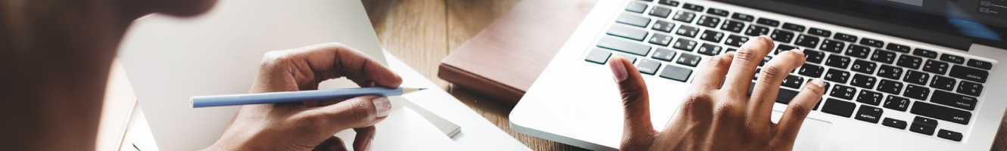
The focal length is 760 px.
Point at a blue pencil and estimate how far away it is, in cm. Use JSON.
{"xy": [296, 97], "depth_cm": 52.9}
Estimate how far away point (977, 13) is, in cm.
65.0
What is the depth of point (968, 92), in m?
0.611
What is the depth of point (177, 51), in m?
0.579
